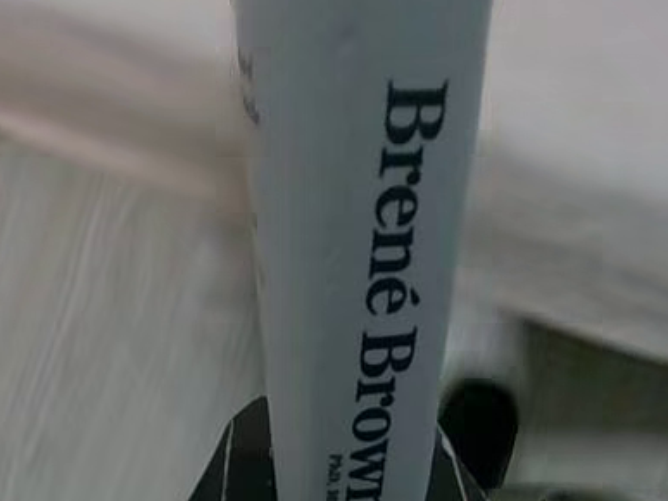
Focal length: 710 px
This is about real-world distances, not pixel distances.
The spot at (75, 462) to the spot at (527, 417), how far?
~40 centimeters.
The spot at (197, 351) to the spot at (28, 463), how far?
~19 centimeters.
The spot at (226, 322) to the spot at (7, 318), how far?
~20 centimeters.
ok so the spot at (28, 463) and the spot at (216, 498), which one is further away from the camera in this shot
The spot at (28, 463).
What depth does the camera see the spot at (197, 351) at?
~62 centimeters.
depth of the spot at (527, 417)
~60 centimeters.
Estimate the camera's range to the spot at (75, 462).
~61 centimeters.
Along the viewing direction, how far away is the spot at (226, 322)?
~62 centimeters.
